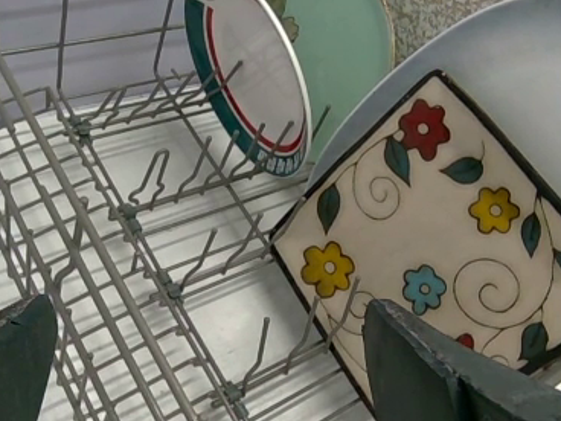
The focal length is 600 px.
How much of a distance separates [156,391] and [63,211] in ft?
0.61

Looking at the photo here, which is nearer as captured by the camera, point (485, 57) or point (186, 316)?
point (485, 57)

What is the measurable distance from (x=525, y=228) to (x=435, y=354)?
34.5 cm

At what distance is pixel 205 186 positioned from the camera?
0.58 metres

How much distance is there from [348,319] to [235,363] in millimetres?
103

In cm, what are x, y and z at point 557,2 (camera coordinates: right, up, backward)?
(16.9, 12.7, -38.9)

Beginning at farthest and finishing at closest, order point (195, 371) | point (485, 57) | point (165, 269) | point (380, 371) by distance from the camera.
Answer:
1. point (165, 269)
2. point (195, 371)
3. point (485, 57)
4. point (380, 371)

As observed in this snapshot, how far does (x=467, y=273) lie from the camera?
44.5cm

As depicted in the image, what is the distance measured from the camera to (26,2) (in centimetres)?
49.4

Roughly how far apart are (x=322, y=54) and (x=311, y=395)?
318 mm

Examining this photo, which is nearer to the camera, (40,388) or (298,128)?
(40,388)

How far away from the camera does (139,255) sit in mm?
513

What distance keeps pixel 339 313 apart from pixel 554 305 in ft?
0.55

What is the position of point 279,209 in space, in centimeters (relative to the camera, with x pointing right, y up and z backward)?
(-0.2, 0.0, -61.2)

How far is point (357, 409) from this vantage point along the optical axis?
0.53 meters

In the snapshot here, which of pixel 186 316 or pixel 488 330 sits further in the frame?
pixel 186 316

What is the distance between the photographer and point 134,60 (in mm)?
619

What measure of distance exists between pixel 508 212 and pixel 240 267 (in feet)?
0.80

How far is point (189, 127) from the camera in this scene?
0.62m

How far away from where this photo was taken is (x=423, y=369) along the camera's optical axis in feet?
0.34

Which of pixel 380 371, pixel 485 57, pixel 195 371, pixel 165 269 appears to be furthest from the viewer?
pixel 165 269

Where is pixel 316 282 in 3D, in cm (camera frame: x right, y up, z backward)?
(3.0, -6.4, -52.4)

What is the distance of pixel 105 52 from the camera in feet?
1.93
